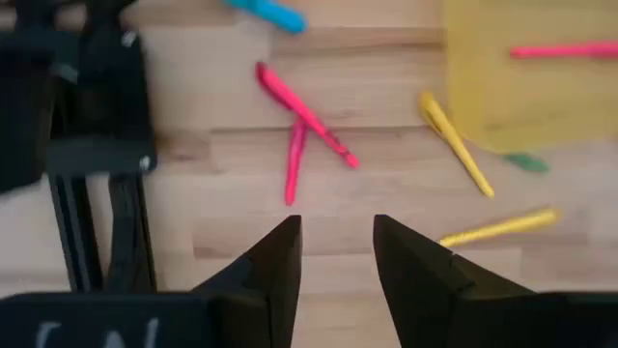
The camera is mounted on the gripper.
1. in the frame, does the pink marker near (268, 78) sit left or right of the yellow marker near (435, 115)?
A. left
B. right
A
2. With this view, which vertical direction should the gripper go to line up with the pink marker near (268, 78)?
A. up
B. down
A
